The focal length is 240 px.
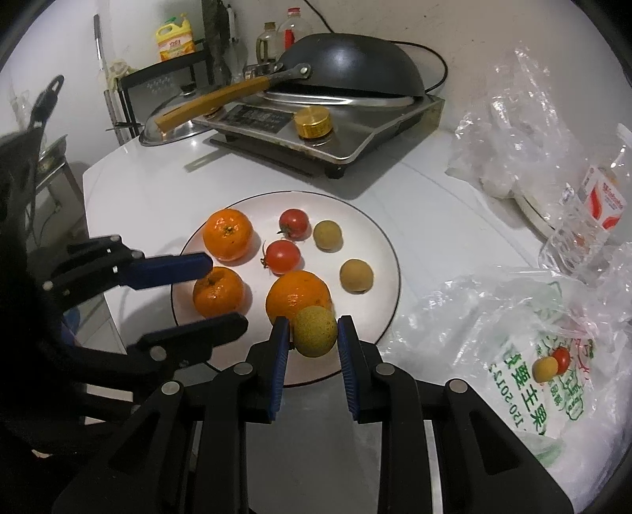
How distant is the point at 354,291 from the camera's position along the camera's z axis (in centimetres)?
18.3

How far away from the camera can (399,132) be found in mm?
382

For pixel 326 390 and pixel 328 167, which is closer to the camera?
pixel 326 390

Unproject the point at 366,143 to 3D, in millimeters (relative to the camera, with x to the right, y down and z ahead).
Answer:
(56, -118, 227)

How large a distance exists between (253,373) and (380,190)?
10.58 inches

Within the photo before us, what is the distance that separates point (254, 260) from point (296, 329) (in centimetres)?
10.9

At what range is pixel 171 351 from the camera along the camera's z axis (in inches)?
3.35

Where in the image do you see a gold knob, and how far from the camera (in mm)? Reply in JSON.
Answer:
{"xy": [312, 121], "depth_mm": 216}

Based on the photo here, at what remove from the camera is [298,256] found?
7.50 inches

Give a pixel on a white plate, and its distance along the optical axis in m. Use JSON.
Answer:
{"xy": [367, 237], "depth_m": 0.203}

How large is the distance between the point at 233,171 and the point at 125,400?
0.321 metres

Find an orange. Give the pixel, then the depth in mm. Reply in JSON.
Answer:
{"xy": [296, 295], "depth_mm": 142}

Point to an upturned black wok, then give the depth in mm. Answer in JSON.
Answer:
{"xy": [348, 63], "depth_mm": 284}

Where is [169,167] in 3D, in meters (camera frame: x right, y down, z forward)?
(-0.250, -0.160, 0.351)

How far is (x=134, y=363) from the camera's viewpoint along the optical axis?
0.068 meters

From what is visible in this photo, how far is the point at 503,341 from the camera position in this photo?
0.523 ft

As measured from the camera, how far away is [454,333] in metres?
0.155

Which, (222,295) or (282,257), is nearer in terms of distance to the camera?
(222,295)

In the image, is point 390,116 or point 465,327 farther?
point 390,116

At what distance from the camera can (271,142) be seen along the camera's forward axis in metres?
0.260

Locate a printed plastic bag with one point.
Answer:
(553, 348)

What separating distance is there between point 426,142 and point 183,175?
0.443 m
